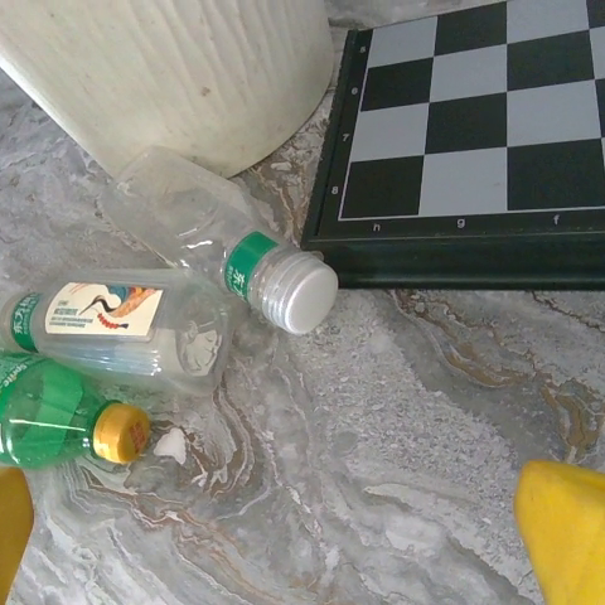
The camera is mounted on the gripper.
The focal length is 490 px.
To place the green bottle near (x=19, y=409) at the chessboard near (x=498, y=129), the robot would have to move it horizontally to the right in the image.
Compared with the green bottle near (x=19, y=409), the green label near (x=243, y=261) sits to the right in the photo.
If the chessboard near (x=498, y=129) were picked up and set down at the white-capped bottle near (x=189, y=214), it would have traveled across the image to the left.
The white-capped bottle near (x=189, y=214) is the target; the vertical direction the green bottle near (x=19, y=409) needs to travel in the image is up.
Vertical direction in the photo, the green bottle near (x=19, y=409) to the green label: up.
